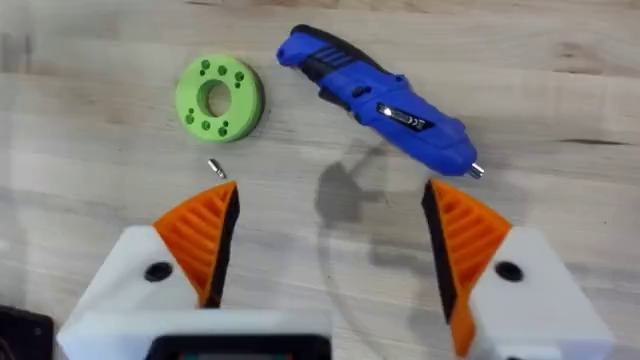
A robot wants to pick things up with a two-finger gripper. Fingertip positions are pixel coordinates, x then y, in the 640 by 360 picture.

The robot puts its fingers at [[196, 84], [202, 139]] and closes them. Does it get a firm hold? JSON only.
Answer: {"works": false, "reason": "finger_hits_object"}

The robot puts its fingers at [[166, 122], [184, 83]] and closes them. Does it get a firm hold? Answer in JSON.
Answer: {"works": false, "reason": "finger_hits_object"}

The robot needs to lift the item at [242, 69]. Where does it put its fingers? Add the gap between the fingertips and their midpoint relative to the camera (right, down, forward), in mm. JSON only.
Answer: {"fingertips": [[223, 97], [235, 49]], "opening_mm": 50, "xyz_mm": [-98, -104, 378]}

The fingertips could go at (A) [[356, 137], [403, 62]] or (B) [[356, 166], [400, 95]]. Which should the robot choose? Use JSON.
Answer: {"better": "A", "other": "finger_hits_object"}

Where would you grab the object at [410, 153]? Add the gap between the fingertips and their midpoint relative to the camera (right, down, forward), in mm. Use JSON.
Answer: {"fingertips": [[353, 133], [401, 62]], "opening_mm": 77, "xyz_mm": [49, -70, 339]}

